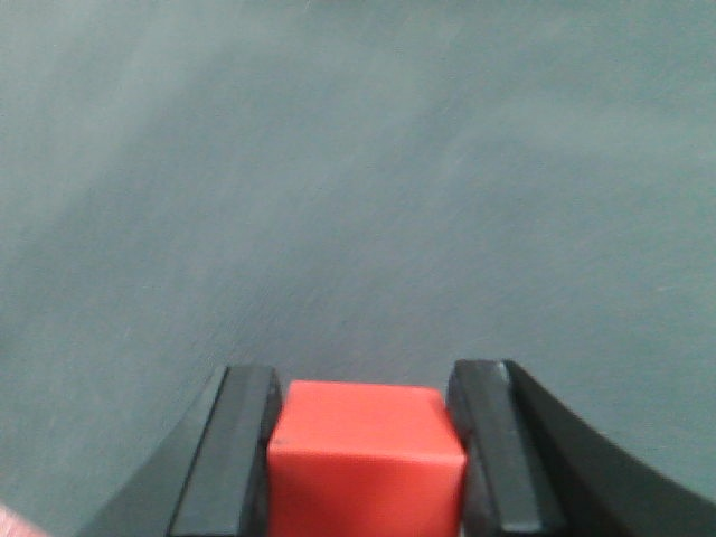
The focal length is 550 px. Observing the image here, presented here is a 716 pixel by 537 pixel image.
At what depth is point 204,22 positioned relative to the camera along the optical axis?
0.68 m

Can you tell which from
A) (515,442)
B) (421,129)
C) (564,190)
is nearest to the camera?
(515,442)

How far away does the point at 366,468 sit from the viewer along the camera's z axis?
0.10 meters

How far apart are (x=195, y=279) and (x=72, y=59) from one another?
36.7cm

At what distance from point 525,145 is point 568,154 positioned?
3.9 centimetres

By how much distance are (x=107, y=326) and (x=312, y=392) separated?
0.36 m

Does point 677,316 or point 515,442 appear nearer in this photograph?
point 515,442

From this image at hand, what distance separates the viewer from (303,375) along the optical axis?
390 millimetres

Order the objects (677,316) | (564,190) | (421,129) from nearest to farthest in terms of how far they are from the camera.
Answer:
(677,316)
(564,190)
(421,129)

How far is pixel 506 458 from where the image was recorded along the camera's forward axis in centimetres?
8.7

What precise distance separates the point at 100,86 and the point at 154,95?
0.07 meters

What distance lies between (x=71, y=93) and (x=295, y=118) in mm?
252

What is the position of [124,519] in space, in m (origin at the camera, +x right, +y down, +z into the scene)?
(-0.030, 0.035, 0.072)

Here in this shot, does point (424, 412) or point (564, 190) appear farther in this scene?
point (564, 190)

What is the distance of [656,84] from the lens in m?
0.56

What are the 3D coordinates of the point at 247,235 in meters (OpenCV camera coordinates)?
(-0.093, -0.012, 0.470)

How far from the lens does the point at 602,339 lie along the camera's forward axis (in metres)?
0.40

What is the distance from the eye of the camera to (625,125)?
53.0cm

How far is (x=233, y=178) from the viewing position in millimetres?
513

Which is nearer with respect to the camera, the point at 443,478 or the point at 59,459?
the point at 443,478

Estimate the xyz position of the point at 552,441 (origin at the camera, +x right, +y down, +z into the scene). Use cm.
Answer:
(3.0, 2.9, 8.5)

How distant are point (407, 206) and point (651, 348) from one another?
0.21 m

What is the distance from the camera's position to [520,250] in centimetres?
44.8
